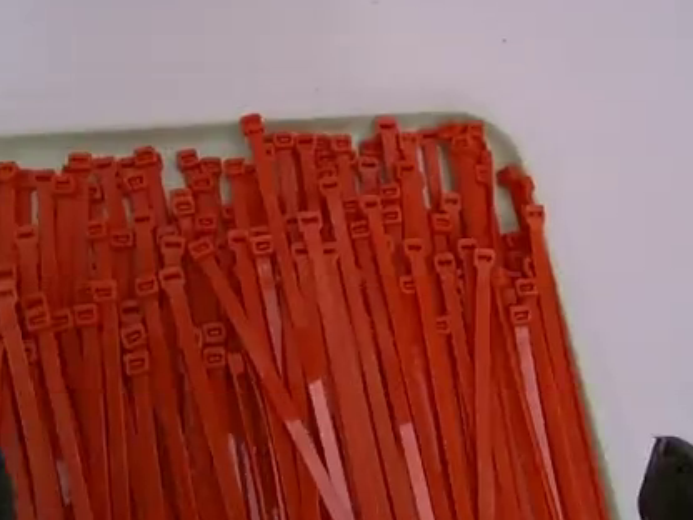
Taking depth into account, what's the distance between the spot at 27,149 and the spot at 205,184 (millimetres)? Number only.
75
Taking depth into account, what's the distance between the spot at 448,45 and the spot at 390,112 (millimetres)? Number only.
54
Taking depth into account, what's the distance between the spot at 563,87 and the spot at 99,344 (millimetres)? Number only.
259
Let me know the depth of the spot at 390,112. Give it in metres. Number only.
0.315
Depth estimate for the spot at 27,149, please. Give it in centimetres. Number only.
26.5
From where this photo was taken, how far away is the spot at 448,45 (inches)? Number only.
13.2
